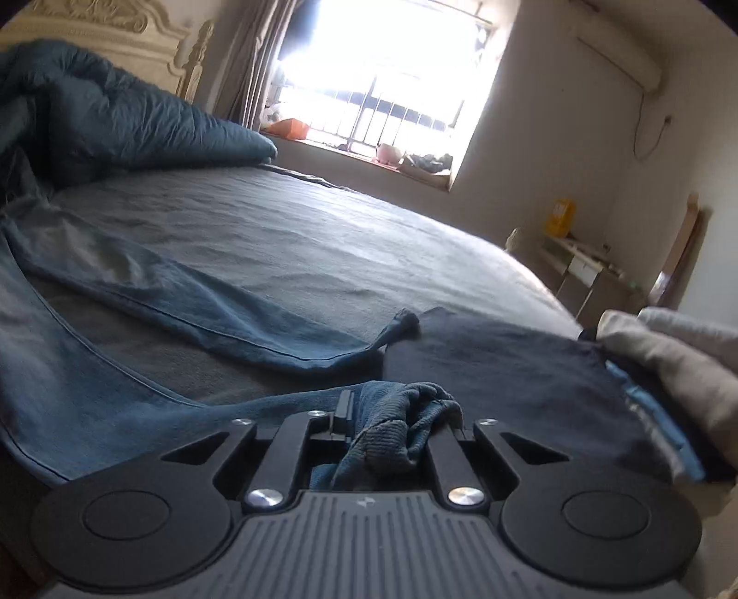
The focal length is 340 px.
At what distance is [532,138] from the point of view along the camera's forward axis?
183.8 cm

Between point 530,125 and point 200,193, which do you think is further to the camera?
point 530,125

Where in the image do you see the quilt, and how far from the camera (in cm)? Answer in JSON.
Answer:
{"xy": [120, 120], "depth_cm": 58.8}

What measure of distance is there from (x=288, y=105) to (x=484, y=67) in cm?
142.3

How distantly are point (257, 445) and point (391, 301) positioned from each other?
50.4 cm

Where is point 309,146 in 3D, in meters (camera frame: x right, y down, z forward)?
(-0.381, -1.099, 2.081)

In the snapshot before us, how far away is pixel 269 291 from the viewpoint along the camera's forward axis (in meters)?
0.477

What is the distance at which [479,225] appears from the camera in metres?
2.150

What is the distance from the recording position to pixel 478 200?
6.842 ft

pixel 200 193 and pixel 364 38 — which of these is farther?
pixel 364 38

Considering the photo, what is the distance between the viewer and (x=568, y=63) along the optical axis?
1561mm

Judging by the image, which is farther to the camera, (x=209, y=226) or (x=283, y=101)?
(x=283, y=101)

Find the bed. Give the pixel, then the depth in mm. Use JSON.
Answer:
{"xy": [323, 221], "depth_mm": 867}

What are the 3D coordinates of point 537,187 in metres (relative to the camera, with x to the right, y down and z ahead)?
(1.130, -0.819, 1.964)

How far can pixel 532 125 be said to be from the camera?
1.802 metres

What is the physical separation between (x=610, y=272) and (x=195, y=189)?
5.984 feet

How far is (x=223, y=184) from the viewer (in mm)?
923

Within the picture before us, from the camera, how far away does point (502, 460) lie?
0.067 meters

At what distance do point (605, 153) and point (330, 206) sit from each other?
2.084 meters

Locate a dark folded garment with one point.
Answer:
(508, 364)
